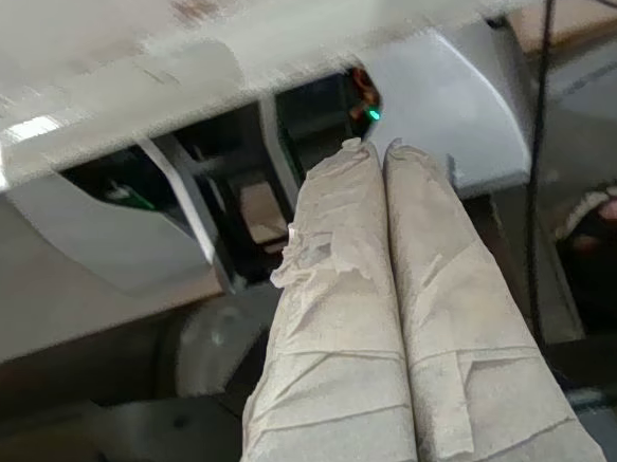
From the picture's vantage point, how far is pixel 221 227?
740 millimetres

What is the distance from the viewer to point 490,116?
2.014ft

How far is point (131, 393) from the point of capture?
1.159 ft

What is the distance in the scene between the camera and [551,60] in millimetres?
903

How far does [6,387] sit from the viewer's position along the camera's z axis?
38.6 cm

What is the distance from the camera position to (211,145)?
66.1 centimetres

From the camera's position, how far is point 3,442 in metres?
0.303

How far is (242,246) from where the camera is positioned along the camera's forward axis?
761mm
